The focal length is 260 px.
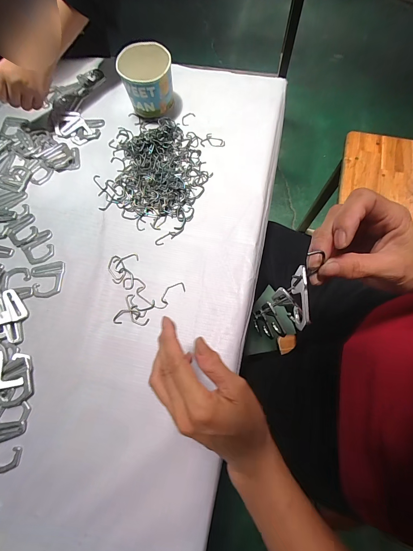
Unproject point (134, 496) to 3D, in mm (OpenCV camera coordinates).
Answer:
(-77, 236, 278)

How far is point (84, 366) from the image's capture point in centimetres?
33.8

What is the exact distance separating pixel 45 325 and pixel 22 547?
0.234m

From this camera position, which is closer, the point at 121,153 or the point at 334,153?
the point at 121,153

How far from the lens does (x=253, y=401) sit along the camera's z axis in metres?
0.221

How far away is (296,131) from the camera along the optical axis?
157.4 cm

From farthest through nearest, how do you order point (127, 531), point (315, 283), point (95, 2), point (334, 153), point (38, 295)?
1. point (334, 153)
2. point (95, 2)
3. point (38, 295)
4. point (127, 531)
5. point (315, 283)

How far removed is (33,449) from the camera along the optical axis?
302 mm

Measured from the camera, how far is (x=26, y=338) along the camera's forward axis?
0.350 metres

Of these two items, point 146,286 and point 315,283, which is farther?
point 146,286

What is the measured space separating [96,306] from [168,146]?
0.293 m

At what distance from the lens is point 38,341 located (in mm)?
348

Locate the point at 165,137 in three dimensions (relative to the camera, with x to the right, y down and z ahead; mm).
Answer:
(-70, -240, 452)

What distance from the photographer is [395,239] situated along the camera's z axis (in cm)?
20.0

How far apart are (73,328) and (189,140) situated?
0.363m

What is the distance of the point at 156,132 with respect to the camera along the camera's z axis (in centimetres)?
44.2

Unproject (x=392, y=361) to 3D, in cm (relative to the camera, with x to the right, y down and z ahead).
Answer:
(19.9, 9.2, 27.8)

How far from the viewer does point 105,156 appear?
461 mm

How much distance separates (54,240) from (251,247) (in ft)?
0.987

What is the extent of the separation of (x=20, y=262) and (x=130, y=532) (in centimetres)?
36.9

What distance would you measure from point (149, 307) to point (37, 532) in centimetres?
26.2

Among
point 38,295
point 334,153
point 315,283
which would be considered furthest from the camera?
point 334,153

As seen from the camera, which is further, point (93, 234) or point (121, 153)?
point (121, 153)
